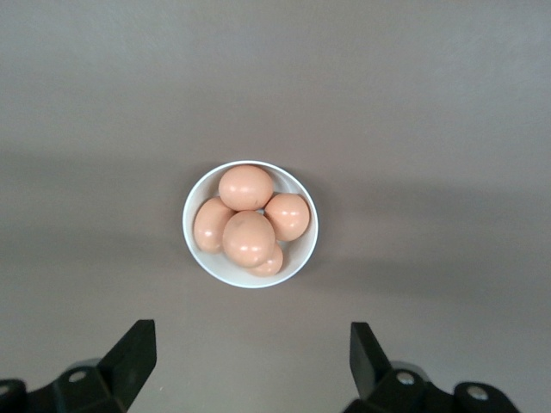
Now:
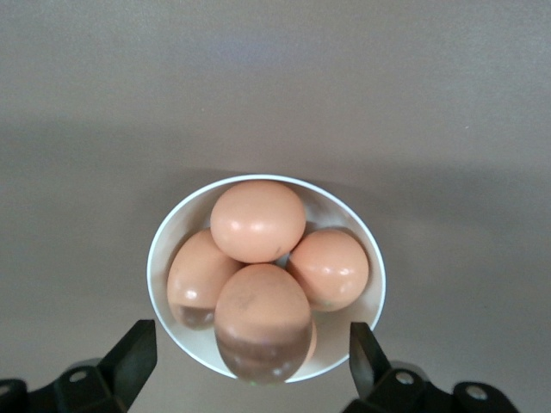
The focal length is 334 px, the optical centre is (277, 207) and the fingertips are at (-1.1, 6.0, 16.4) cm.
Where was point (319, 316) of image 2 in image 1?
[283, 244]
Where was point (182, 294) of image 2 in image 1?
[203, 232]
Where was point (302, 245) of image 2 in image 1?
[271, 201]
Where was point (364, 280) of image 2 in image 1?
[306, 220]
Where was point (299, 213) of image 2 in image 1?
[269, 183]
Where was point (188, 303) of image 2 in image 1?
[206, 238]
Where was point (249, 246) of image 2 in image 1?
[240, 200]
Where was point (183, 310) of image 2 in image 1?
[204, 242]
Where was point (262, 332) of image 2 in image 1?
[247, 238]
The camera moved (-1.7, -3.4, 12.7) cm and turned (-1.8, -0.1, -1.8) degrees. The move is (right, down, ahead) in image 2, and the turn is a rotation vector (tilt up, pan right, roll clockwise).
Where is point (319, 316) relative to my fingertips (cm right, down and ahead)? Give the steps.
Match in image 1: (283, 244)
Lens distortion: small
With the camera's turn undone = (283, 244) rotated by (1.8, 0.1, 1.8) degrees = (283, 234)
Disparity in y = 234 - 316 = -82 px
Pixels from centre = 234 - 207 = 27 px
Depth = (focal length * move down - pixels from centre * move ahead) / disparity = (334 * (-3.4) - 27 * 12.7) / (-82) = (-1135.6 - 342.9) / (-82) = -1478.5 / (-82) = 18.0 cm
Right of the camera = (x - centre x) * depth / focal length = (319 - 277) * 18.0 / 334 = 2.3 cm
Down from the camera = (y - centre y) * depth / focal length = (316 - 207) * 18.0 / 334 = 5.9 cm
From the fingertips = (right, down, depth) - fingertips = (2.3, 5.9, 18.0) - (-1.1, 6.0, 16.4) = (3.4, -0.1, 1.6) cm
If I closed now, would that point be between the fingertips? no
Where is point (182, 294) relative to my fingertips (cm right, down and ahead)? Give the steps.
Match in image 1: (203, 232)
Lens distortion: small
With the camera's turn undone = (203, 232) rotated by (1.8, 0.1, 1.8) degrees = (203, 219)
Disparity in y = 219 - 294 = -75 px
Pixels from centre = 219 - 207 = 12 px
Depth = (focal length * move down - pixels from centre * move ahead) / disparity = (334 * (-3.4) - 12 * 12.7) / (-75) = (-1135.6 - 152.4) / (-75) = -1288 / (-75) = 17.2 cm
Right of the camera = (x - centre x) * depth / focal length = (182 - 277) * 17.2 / 334 = -4.9 cm
Down from the camera = (y - centre y) * depth / focal length = (294 - 207) * 17.2 / 334 = 4.5 cm
From the fingertips = (right, down, depth) - fingertips = (-4.9, 4.5, 17.2) - (-1.1, 6.0, 16.4) = (-3.8, -1.5, 0.8) cm
If I closed now, would that point be between the fingertips? maybe
